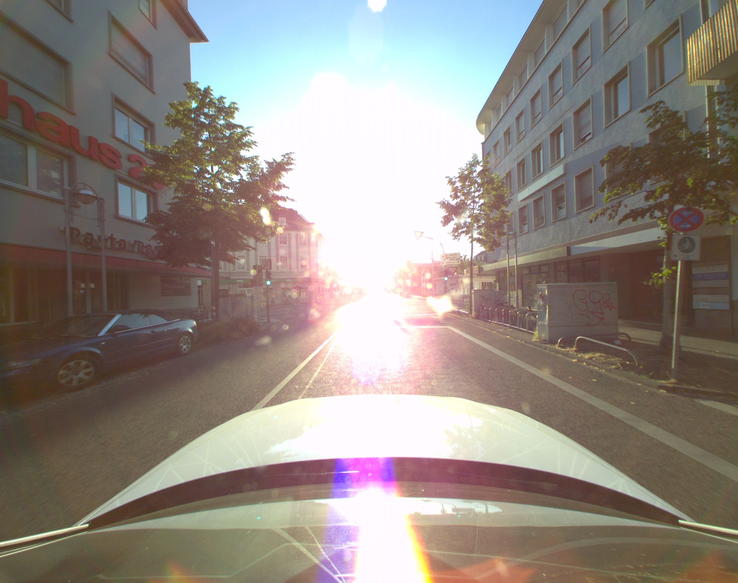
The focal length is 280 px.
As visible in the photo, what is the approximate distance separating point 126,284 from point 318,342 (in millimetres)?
8632

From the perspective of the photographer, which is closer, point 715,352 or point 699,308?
point 715,352

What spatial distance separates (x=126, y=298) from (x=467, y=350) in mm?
12866

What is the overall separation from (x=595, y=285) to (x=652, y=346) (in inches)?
98.1

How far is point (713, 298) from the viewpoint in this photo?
26.2 feet

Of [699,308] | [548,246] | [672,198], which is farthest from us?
[548,246]

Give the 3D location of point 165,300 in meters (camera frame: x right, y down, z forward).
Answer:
(-9.80, 0.47, 12.95)

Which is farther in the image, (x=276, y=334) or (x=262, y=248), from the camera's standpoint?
(x=262, y=248)

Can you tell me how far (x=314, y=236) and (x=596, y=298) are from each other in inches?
1547

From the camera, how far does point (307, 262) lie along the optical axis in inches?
1679

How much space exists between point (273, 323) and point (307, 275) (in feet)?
92.7

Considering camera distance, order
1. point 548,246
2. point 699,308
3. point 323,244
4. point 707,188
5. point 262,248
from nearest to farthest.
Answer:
point 707,188, point 699,308, point 548,246, point 262,248, point 323,244

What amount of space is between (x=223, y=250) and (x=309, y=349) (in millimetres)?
7328

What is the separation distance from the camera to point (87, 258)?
885 cm

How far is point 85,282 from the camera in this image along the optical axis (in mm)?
9694

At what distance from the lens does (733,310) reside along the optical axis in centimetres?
760

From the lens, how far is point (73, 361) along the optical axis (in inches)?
194

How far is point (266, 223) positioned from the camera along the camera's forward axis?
35.7 feet

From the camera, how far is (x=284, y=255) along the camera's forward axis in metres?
41.3

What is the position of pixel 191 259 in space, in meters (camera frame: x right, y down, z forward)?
(-7.13, -1.18, 10.75)

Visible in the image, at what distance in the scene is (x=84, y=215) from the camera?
952cm

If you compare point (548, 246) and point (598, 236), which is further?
point (548, 246)

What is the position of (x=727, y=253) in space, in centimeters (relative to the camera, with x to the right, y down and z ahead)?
(983, -99, 768)
